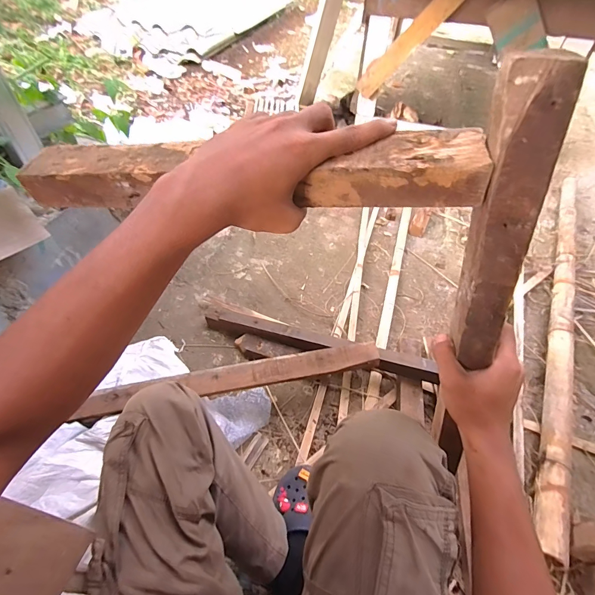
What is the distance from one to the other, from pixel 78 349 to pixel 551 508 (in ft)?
3.05

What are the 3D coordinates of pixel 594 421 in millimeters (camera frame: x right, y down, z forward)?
(809, 339, 942)

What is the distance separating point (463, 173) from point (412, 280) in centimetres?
102.9

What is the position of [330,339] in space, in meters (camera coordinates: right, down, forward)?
(0.090, 0.115, 0.942)

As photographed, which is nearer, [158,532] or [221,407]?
[158,532]

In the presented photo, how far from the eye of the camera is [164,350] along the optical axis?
1.01 metres

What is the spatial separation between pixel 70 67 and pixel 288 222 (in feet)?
8.38

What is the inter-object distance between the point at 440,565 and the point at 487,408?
14.7cm

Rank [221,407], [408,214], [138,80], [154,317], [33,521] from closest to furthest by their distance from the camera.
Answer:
1. [33,521]
2. [221,407]
3. [154,317]
4. [408,214]
5. [138,80]

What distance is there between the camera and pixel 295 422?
896mm

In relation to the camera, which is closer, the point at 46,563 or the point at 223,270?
the point at 46,563

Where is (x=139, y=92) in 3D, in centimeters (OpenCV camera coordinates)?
(-92.0, -119.4, 201.7)

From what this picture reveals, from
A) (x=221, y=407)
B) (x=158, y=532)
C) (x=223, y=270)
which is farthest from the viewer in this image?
(x=223, y=270)

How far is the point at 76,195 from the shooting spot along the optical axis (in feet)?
1.09

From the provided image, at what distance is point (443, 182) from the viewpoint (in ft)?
0.85

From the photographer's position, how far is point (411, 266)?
1.29m

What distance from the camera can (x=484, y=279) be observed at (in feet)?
0.98

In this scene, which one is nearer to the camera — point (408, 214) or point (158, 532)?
point (158, 532)

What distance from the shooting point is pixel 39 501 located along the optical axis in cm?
67.8

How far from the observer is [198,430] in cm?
52.4

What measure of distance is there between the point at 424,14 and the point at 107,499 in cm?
198.6

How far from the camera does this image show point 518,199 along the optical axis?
0.25m

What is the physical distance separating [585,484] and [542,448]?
0.12m
